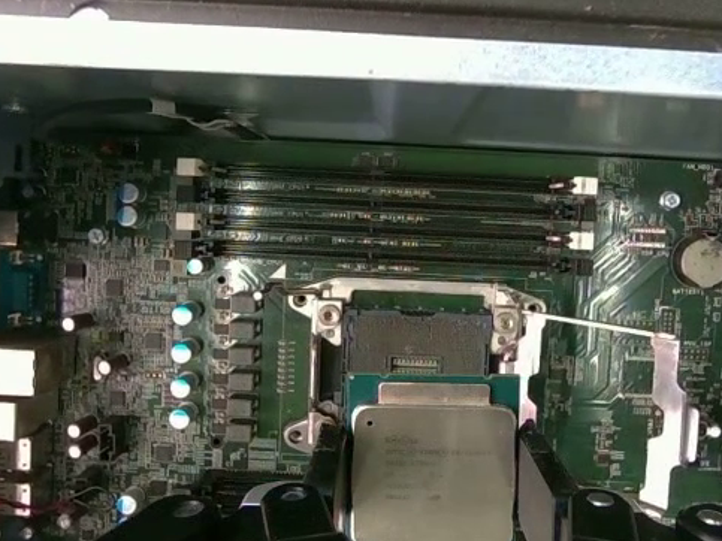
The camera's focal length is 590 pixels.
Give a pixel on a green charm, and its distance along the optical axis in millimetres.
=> green charm not visible
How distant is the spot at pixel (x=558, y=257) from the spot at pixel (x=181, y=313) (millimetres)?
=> 149mm
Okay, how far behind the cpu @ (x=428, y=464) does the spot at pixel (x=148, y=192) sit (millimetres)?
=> 90mm
